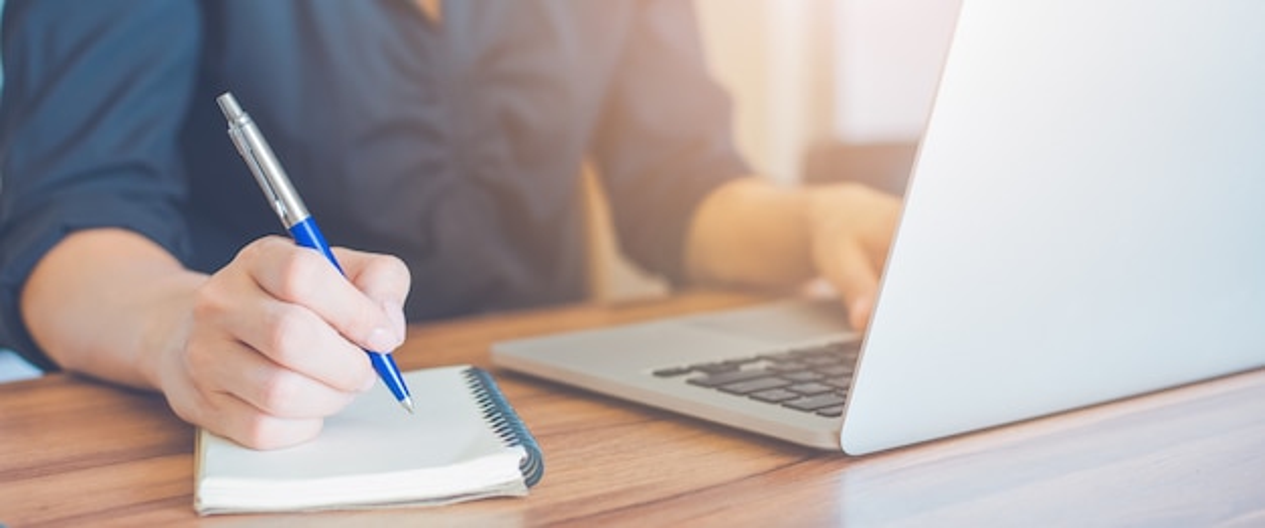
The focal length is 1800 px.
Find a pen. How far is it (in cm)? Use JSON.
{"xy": [294, 215], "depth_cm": 65.6}
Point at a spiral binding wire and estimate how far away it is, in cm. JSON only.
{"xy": [506, 421], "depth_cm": 64.8}
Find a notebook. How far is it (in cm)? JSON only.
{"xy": [380, 452], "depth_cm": 62.1}
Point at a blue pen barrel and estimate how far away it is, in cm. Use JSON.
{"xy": [376, 359], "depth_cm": 64.7}
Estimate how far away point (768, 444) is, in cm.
66.1
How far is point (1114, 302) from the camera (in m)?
0.665
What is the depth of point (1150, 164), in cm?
64.8
